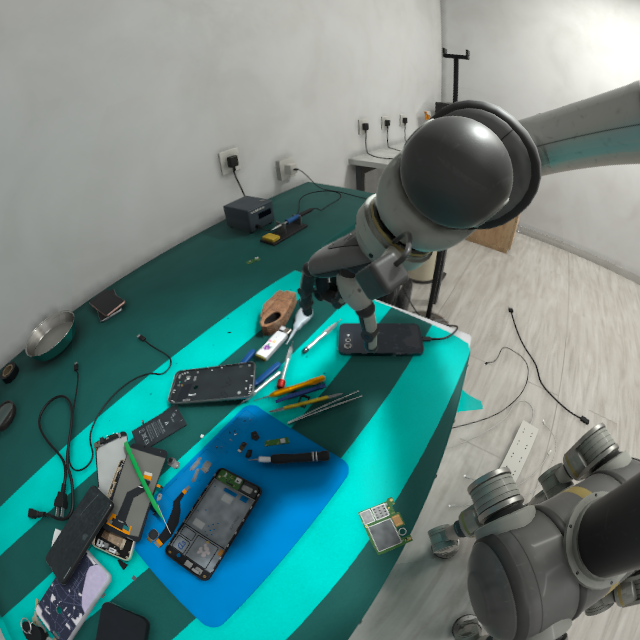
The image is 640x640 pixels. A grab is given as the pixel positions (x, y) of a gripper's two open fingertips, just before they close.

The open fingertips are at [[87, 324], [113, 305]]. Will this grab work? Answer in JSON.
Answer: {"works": false, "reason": "finger_hits_object"}

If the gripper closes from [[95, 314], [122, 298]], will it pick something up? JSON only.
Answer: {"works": true}

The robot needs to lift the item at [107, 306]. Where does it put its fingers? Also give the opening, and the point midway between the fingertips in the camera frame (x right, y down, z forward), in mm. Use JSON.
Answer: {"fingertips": [[95, 315], [120, 296]], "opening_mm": 90, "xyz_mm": [-567, -38, 714]}

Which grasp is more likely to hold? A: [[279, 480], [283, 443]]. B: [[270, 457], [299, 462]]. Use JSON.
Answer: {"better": "A", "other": "too_narrow"}

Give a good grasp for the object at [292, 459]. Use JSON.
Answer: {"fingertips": [[294, 449], [294, 471]]}

